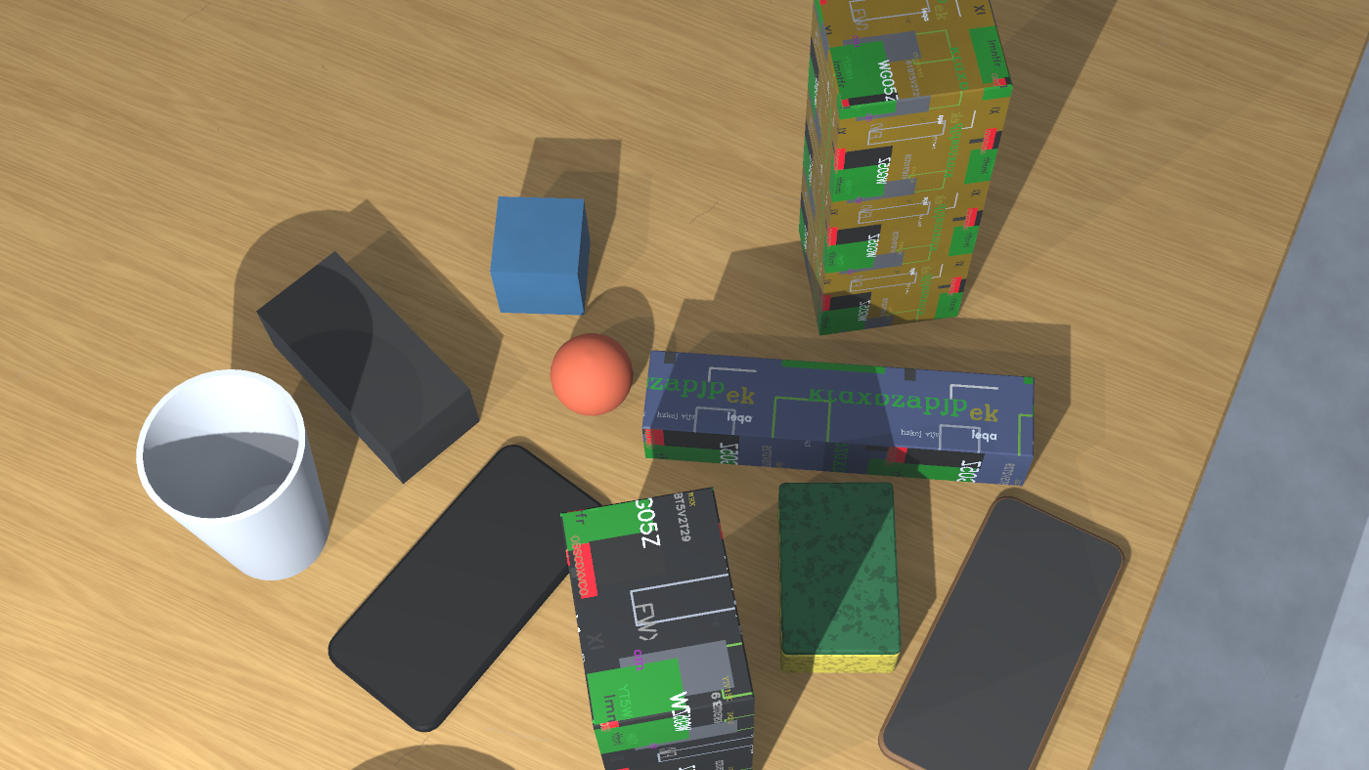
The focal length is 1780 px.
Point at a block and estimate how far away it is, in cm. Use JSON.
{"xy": [370, 366], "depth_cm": 90.5}
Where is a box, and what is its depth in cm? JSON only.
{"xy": [660, 634], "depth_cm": 71.5}
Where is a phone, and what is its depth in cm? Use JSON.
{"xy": [462, 590], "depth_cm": 88.5}
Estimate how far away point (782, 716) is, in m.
0.862
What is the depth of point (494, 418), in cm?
93.5
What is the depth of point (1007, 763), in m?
0.841
